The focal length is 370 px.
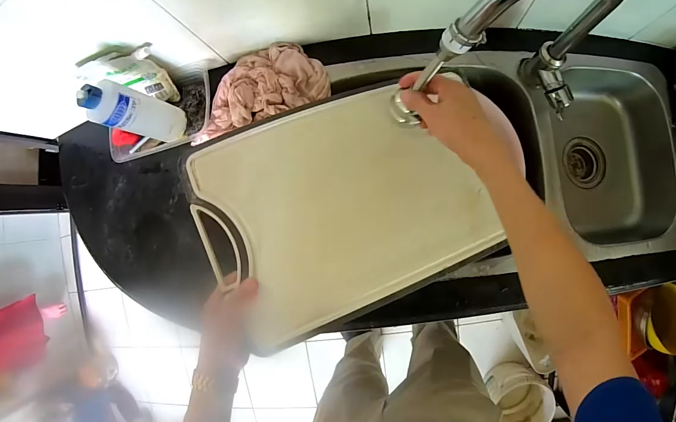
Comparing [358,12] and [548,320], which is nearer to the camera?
[548,320]

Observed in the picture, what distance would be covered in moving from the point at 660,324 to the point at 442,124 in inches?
37.96

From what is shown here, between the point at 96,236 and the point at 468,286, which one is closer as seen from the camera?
the point at 468,286

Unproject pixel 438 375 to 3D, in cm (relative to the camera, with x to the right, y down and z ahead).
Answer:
(18.6, 30.4, 61.8)

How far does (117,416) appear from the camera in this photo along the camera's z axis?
55.00 inches

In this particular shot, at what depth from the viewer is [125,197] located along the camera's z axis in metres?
0.637

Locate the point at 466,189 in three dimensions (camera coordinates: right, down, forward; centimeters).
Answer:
(18.4, -3.4, 51.0)

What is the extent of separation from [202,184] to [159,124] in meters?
0.181

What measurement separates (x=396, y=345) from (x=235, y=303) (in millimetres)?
982

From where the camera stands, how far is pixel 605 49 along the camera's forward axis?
1.776 feet

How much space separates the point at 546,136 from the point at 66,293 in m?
2.158

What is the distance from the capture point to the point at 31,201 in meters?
1.573

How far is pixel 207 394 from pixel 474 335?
124.6cm

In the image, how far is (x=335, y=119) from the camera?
1.625 feet

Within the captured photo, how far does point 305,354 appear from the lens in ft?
4.608

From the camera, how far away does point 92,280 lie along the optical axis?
1.566 meters

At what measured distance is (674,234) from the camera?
1.574ft

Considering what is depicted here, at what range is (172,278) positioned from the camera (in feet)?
2.053

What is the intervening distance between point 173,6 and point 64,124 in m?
0.492

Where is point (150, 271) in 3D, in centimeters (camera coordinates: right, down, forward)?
(-36.0, 10.3, 63.2)

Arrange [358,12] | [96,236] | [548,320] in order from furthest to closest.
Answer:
[96,236] > [358,12] > [548,320]

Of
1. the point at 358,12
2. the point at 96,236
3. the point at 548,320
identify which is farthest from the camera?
the point at 96,236
